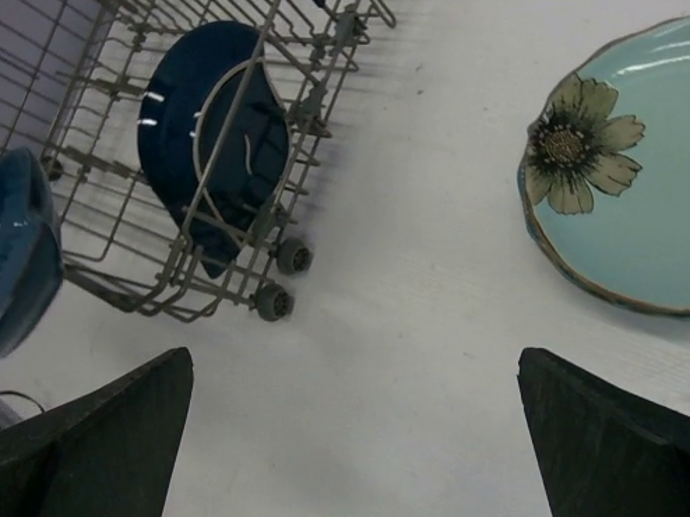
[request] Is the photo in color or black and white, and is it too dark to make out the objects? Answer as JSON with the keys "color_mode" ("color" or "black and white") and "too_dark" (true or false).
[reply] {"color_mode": "color", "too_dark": false}
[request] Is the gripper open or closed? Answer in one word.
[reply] Open
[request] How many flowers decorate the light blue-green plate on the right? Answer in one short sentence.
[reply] There is one flower on the plate.
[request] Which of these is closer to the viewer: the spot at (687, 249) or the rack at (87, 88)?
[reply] Weighing the spot at (687, 249) against the rack at (87, 88) for camera distance, the nearer is the spot at (687, 249).
